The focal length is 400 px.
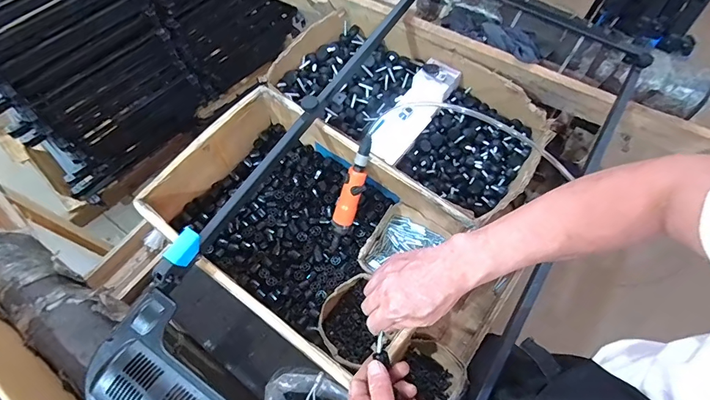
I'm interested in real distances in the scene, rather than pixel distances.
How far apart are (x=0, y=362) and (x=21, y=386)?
45 mm

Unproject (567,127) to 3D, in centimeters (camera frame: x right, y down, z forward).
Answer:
(55.2, -18.8, 102.9)

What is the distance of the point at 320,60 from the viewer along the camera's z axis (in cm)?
97.2

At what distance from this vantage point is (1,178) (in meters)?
2.016

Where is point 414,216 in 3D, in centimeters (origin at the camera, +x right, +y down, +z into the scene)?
(12.2, 3.4, 81.1)

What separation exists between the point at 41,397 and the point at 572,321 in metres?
1.343

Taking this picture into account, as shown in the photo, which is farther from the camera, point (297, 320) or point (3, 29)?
point (3, 29)

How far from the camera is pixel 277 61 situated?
2.942ft

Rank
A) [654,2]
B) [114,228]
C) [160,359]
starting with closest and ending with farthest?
[160,359] → [654,2] → [114,228]

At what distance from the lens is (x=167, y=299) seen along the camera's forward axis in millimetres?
584

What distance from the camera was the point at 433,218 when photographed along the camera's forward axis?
769 millimetres

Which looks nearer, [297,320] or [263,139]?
[297,320]

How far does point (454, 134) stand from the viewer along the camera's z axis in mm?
899

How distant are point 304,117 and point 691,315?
1183 millimetres

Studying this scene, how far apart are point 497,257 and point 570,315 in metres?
1.020

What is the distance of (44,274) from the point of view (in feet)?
2.199

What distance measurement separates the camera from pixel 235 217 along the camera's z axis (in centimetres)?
83.0

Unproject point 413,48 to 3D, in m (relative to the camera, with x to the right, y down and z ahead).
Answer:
(0.140, -0.364, 0.956)

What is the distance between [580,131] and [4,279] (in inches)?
48.78

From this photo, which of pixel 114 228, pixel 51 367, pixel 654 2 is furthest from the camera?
pixel 114 228

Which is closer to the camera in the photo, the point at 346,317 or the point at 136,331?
the point at 136,331

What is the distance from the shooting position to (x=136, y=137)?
1599mm

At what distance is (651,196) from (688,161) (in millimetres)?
44
